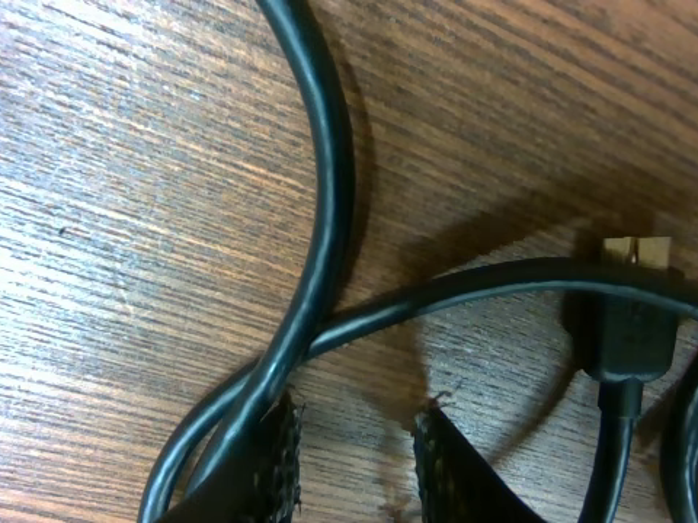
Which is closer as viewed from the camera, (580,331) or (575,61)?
(575,61)

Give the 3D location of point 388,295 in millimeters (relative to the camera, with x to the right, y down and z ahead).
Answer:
(7, 6, 83)

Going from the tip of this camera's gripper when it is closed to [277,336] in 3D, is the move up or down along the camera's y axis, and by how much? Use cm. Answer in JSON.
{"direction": "up", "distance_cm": 2.1}

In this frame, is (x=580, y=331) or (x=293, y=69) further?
(x=580, y=331)

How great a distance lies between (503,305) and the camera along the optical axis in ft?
0.294

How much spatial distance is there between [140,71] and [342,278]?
0.045 m

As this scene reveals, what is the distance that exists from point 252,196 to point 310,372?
0.036 meters

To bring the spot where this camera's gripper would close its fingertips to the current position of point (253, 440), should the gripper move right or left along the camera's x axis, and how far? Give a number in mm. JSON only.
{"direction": "left", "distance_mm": 17}

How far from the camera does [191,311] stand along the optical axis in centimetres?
8.5

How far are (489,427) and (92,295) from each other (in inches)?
3.28

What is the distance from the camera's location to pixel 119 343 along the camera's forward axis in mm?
87

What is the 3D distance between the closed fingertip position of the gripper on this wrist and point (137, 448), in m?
0.045

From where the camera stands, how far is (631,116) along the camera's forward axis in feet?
0.252

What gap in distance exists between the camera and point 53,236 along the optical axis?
0.255 feet

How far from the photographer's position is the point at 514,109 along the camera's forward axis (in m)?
0.075

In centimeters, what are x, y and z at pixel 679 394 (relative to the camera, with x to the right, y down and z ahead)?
(7.3, 2.9, 10.0)

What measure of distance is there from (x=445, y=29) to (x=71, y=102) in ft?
0.184

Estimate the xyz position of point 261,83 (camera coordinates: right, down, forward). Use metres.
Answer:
(-0.013, -0.027, 0.071)

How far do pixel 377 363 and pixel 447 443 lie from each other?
2.2 centimetres

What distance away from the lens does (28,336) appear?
0.085 metres

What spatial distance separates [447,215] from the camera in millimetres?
81

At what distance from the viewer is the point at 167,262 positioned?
8.1 centimetres

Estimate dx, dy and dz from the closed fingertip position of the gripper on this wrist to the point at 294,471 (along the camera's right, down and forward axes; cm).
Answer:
(-1.3, 0.9, 0.1)

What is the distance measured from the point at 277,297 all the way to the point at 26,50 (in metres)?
0.052
